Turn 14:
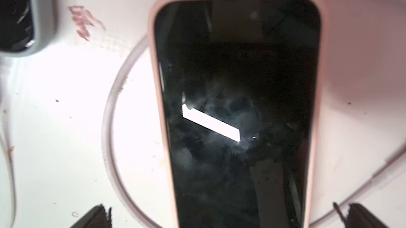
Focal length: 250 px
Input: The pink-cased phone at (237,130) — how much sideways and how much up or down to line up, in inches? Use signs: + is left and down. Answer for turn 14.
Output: (-0.2, -0.5)
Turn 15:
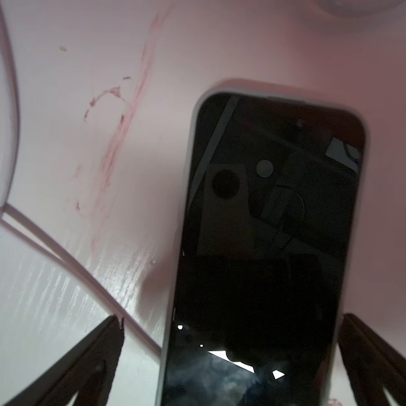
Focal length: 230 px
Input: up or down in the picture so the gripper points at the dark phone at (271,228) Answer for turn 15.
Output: up
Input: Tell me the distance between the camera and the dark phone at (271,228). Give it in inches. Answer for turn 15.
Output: 4.0
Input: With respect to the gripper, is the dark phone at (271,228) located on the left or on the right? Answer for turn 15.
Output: right
